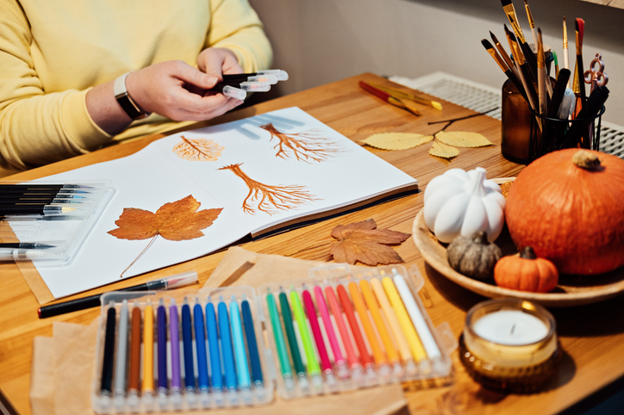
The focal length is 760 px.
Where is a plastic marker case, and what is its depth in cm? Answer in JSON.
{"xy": [265, 342], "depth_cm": 66.5}
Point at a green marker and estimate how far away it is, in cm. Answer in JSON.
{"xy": [306, 339], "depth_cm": 65.5}
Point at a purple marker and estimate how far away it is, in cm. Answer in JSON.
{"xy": [175, 354], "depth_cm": 64.7}
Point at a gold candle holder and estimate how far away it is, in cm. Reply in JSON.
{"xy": [509, 345], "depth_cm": 59.8}
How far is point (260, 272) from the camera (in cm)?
76.2
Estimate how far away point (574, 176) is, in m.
0.678
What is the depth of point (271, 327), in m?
0.673
